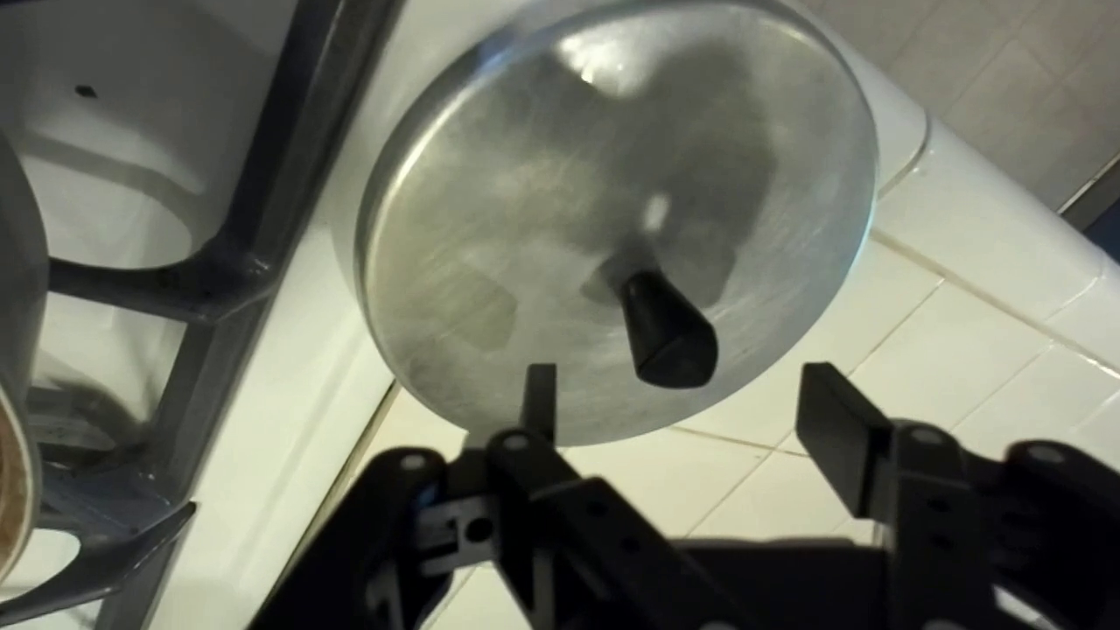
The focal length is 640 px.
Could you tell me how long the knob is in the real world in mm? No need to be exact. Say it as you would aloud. Thirty-five millimetres
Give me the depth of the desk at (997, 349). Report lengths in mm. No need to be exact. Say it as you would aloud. Three hundred twenty-one millimetres
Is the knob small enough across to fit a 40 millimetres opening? Yes
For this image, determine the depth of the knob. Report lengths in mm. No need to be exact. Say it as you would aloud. One hundred sixty-five millimetres
